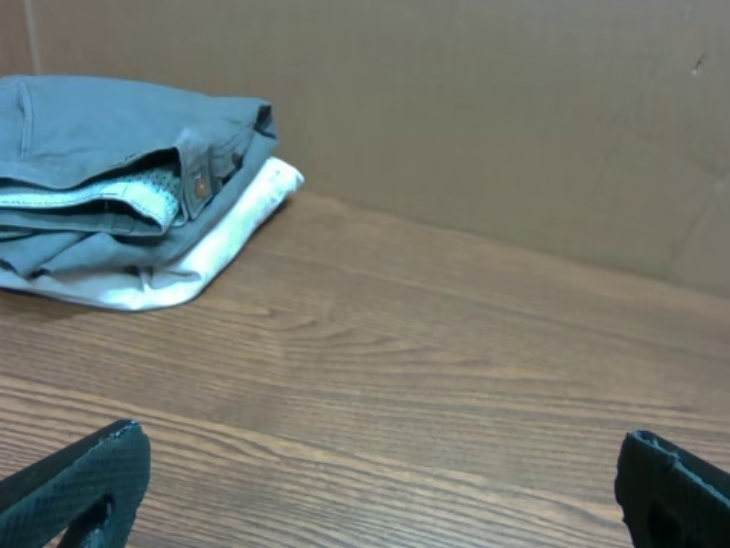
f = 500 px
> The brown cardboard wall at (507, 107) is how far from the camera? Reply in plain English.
I'd estimate 21.3 inches.
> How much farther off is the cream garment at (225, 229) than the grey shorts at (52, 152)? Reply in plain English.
Depth difference is 3.0 inches.
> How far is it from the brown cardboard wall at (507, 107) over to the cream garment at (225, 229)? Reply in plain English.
Approximately 13.2 inches.
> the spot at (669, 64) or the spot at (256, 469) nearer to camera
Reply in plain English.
Closer: the spot at (256, 469)
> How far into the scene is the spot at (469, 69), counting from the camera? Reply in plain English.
It's 20.7 inches away.
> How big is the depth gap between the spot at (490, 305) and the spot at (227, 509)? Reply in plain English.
The gap is 9.1 inches.
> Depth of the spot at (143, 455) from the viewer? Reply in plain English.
3.8 inches, roughly.
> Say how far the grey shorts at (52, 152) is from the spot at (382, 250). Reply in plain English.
About 12.0 inches.
